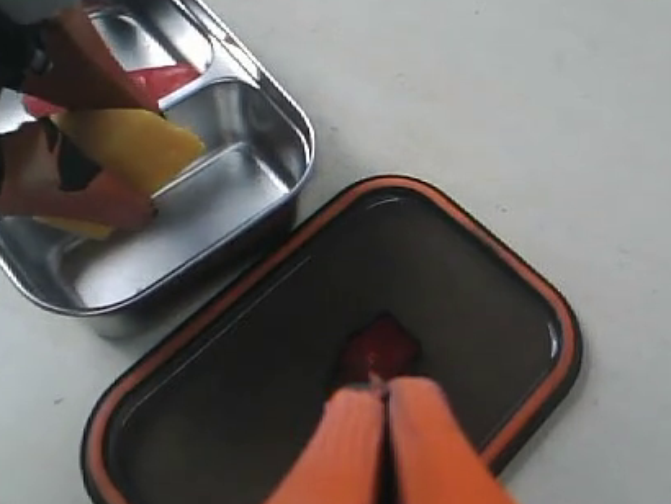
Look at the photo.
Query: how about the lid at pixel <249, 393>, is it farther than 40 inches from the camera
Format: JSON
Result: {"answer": false}
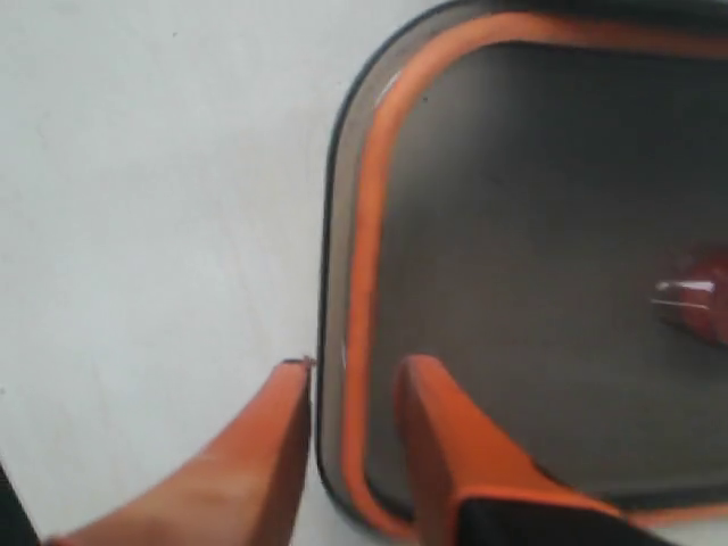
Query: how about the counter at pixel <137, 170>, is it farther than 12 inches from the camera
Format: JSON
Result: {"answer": false}
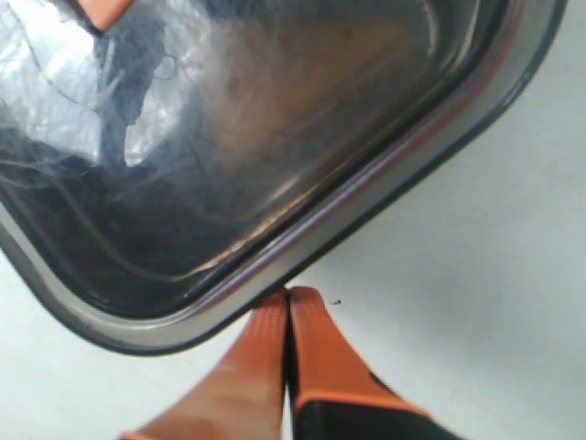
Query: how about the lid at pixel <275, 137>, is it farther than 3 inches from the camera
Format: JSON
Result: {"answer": true}
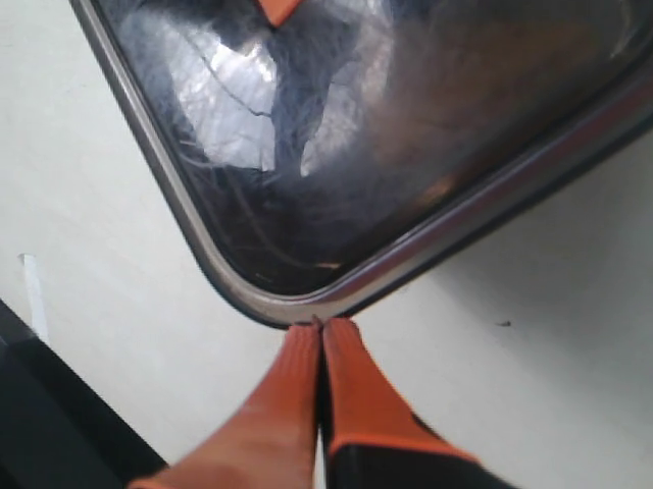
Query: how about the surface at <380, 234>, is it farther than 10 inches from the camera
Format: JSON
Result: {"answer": false}
